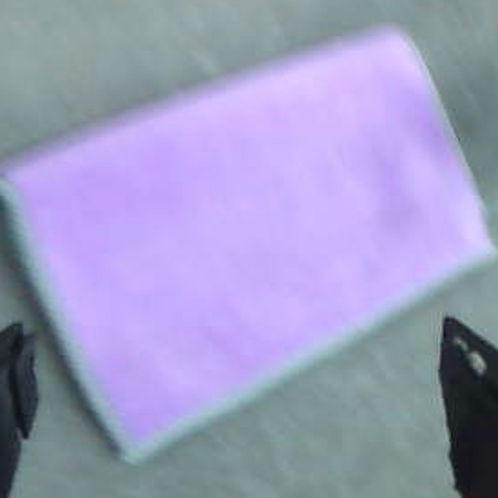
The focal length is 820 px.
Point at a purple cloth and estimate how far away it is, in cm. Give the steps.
Pixel: (218, 234)
Edge pixels: (194, 91), (307, 360)
Apparent size = √((307 − 194)² + (360 − 91)²) = 292 px
Real size ≈ 13.4 cm
Distance from the camera = focal length × real size ÷ apparent size = 820 × 13.4 ÷ 292 = 37.6 cm
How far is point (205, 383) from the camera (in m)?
0.344
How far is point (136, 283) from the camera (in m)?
0.345
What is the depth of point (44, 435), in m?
0.318
